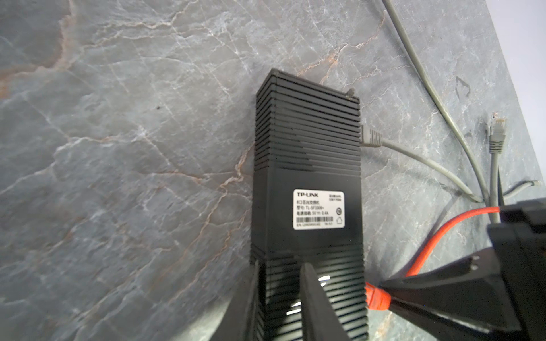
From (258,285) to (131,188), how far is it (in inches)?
2.97

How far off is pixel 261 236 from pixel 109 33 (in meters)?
0.12

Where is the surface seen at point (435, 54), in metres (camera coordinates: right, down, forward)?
(0.205, -0.137, 0.248)

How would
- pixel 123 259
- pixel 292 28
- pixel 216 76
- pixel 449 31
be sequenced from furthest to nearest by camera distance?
1. pixel 449 31
2. pixel 292 28
3. pixel 216 76
4. pixel 123 259

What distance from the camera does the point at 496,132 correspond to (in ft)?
0.81

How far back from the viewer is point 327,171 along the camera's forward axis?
0.366 feet

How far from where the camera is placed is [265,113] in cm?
10.7

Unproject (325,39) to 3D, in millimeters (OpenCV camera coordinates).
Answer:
(41, -101, 162)

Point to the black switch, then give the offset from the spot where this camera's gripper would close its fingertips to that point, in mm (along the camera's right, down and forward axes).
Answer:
(307, 153), offset (18, -58, 13)

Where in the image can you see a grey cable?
(370, 137)

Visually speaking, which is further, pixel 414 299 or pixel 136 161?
pixel 414 299

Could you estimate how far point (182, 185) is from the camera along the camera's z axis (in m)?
0.10

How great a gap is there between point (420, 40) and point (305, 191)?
261 millimetres

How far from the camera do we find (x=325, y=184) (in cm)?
11.0

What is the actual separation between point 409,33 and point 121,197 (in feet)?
1.02

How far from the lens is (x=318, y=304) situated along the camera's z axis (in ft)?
0.22

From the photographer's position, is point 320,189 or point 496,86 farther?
point 496,86

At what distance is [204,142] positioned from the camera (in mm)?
110

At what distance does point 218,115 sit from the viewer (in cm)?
11.5
